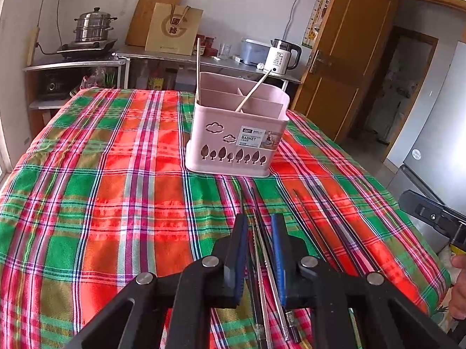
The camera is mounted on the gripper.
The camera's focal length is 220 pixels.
1. Check whether the pink basket measures more than 31 centimetres from side to side. (Y/N)
N
2. How far is it from the plaid cloth at (105,199) over to the pink basket at (235,136) in centimetres? Reply in plain English.
A string stretched from the plaid cloth to the pink basket would measure 21.0 centimetres.
3. Estimate how far from the lens the pink basket is. Give it in centimetres. Reply in plain English.
The distance from the camera to the pink basket comes out to 32.2 centimetres.
